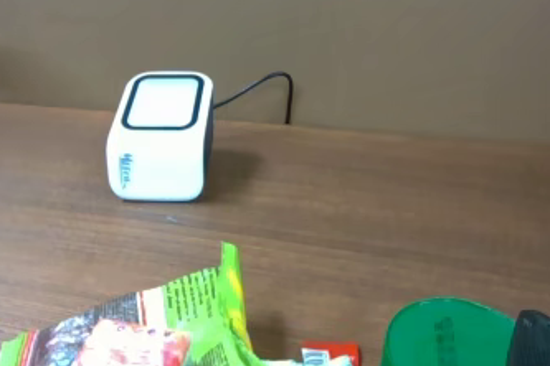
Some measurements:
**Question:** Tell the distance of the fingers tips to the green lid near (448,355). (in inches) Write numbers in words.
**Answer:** six inches

